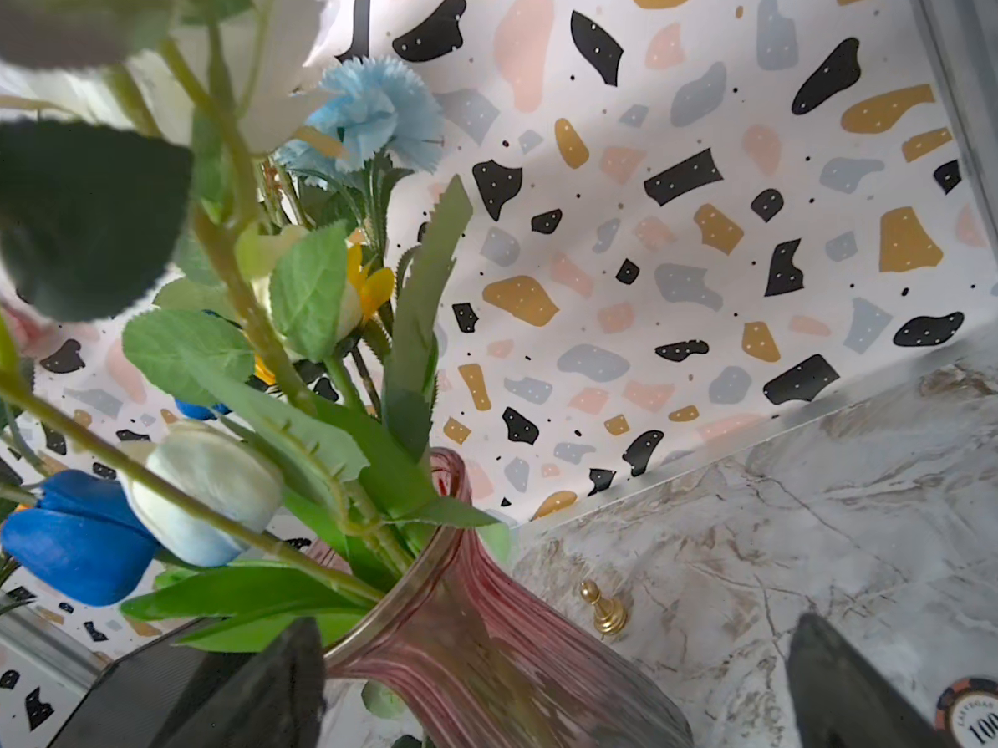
Query: Sideways adjustment for the light blue carnation at x=382, y=110?
[A] right: 7.4 cm [B] left: 7.4 cm
Result: B
Query: Q: Based on the wrist camera image, which vertical direction must the end effector shift to point directly at the vase at x=561, y=737?
[A] up [B] down
Result: B
Query: If the end effector travels 30 cm straight along where it's pointed, does it stop short of the light blue carnation at x=382, y=110?
[A] No [B] Yes
Result: A
Query: Distance from the jaw tips to the vase at x=561, y=737 along the approach axis?
[A] 14.5 cm [B] 7.7 cm
Result: B
